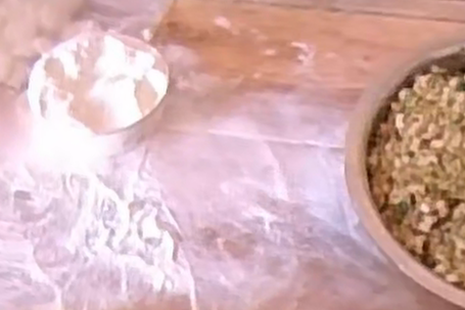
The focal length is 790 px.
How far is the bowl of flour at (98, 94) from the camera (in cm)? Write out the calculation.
Edge pixels: (25, 94), (167, 94)
Actual span ≈ 12.3 cm
Apparent span = 167 - 25 = 142 px
Depth = focal length · actual span / apparent span = 790 · 12.3 / 142 = 68.4 cm
